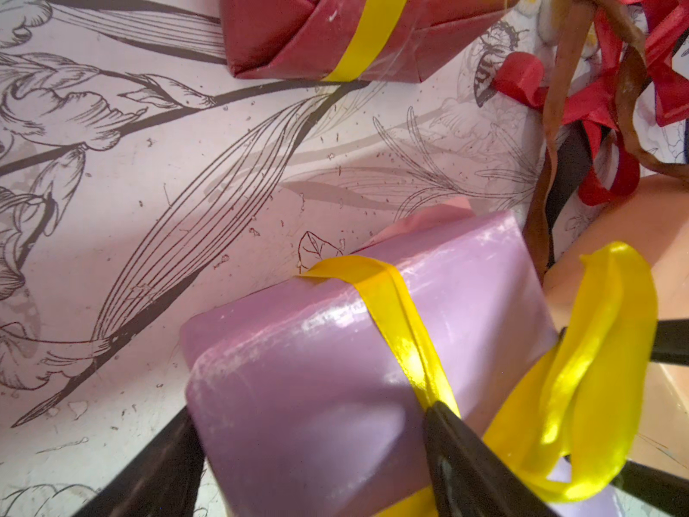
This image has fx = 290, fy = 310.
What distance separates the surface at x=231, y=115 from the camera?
about 157 mm

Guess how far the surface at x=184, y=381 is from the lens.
about 137 mm

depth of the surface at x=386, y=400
about 91 mm

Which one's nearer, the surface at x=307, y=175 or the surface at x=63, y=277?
the surface at x=63, y=277

